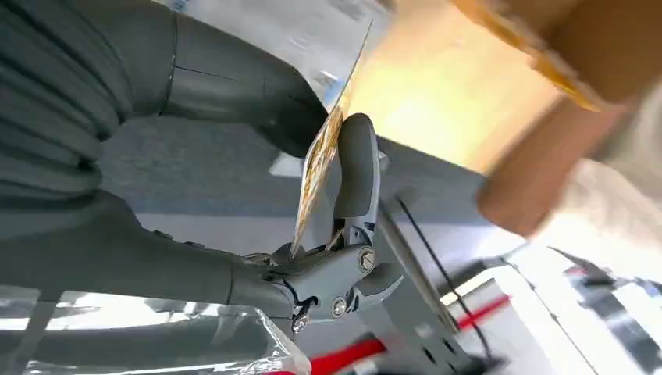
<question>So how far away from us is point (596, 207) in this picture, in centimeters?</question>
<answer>49.5 cm</answer>
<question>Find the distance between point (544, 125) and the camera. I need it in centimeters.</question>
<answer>48.7 cm</answer>
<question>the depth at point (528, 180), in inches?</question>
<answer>20.4 in</answer>
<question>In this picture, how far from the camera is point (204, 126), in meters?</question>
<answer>1.206 m</answer>
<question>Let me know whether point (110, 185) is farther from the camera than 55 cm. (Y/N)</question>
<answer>Y</answer>
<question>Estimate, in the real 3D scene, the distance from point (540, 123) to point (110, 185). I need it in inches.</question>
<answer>52.8 in</answer>
